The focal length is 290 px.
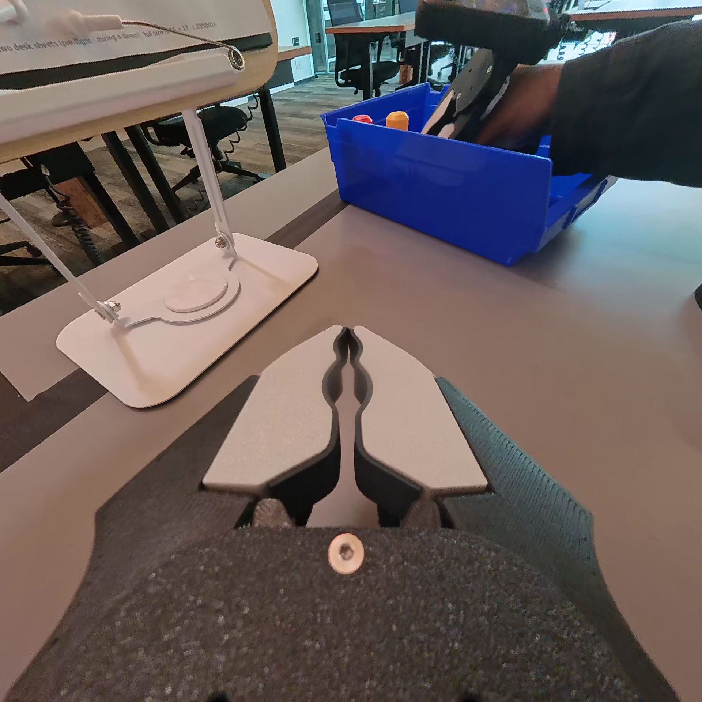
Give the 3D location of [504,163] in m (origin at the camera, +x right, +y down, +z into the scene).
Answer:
(0.126, -0.155, 0.243)

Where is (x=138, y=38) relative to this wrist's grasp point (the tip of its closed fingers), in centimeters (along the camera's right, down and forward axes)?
(-12.9, -18.2, 3.7)

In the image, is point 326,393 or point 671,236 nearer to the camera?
point 326,393

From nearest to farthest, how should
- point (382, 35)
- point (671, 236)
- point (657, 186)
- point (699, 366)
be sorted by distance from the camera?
point (699, 366)
point (671, 236)
point (657, 186)
point (382, 35)

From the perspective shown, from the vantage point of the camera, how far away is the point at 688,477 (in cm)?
16.9

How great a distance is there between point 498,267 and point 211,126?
2291mm

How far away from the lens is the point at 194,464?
6.7cm

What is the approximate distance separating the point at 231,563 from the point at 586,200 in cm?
39.1

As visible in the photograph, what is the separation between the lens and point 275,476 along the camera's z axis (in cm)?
6.5

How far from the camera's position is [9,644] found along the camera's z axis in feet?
0.465

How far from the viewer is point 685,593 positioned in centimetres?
13.7

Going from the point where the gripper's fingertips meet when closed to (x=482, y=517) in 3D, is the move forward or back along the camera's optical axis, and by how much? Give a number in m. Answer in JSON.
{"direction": "back", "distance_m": 0.085}

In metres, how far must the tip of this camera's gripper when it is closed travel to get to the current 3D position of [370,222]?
0.294

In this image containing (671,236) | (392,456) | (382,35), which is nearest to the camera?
(392,456)

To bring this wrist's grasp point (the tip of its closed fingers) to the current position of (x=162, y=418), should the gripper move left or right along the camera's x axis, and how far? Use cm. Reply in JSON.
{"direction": "left", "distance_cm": 13.9}

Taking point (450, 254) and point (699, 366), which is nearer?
point (699, 366)

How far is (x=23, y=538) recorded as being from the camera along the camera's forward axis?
0.171m

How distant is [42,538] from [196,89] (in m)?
0.300

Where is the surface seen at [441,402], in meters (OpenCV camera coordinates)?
(0.026, 0.015, 0.086)

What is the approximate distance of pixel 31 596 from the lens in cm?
15.4

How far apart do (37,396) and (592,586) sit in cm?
35.0

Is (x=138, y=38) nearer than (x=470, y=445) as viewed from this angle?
No

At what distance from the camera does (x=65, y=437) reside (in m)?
0.212

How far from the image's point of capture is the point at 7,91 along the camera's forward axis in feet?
0.473

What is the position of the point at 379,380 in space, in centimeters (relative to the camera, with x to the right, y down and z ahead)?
(0.9, 0.9, 9.4)

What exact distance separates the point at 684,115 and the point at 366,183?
28.0 cm
